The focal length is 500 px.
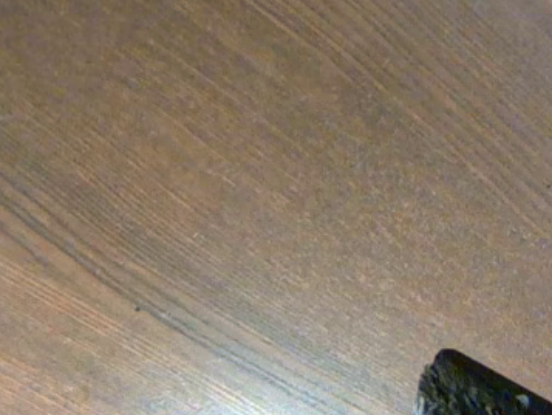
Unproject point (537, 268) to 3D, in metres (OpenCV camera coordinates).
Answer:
(0.158, 0.037, 0.337)

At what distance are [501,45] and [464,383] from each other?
262mm

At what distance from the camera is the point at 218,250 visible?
0.885ft

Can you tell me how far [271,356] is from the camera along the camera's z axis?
29.0 cm

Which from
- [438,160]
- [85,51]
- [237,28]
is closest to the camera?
[85,51]

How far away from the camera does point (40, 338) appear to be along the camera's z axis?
0.810 ft

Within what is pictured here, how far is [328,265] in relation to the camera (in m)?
0.292

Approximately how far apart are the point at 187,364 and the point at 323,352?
0.079 m

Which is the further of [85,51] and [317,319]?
[317,319]

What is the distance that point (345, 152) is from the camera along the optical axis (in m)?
0.284

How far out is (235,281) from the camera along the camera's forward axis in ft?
0.904

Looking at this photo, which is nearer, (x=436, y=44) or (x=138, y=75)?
(x=138, y=75)

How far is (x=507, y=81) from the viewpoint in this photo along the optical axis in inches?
12.17

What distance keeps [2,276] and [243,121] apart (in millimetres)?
147

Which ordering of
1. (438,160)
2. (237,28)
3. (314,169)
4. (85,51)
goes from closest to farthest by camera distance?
(85,51) → (237,28) → (314,169) → (438,160)

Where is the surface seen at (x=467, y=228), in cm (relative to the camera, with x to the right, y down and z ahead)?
(11.1, 1.2, 31.6)

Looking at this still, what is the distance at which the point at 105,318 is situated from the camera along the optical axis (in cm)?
25.6

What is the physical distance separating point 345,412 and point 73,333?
0.167 m

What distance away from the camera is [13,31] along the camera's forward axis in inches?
8.67

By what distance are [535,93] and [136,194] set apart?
23.8 centimetres

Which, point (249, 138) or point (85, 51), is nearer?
point (85, 51)

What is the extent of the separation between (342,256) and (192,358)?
10.1cm

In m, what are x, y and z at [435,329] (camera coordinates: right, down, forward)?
(0.094, 0.073, 0.320)
